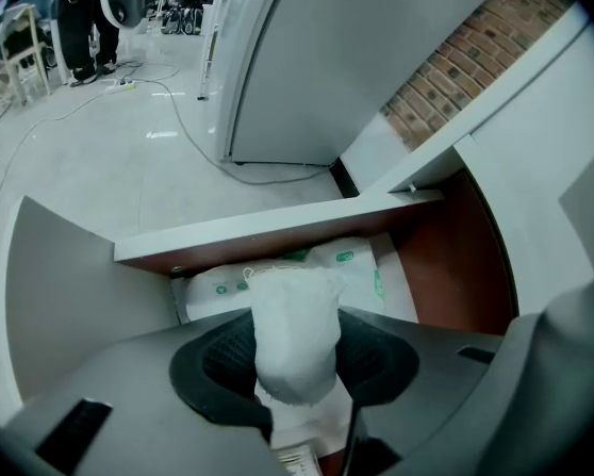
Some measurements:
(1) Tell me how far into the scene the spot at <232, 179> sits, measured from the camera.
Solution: 53.9cm
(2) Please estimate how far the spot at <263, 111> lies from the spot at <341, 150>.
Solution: 43.4cm
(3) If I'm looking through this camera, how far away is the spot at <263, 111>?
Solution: 37.1cm
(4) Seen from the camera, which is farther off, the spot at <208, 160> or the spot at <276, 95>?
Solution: The spot at <208, 160>
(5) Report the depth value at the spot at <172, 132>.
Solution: 49.0cm
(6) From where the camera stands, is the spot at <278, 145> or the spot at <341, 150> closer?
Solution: The spot at <278, 145>
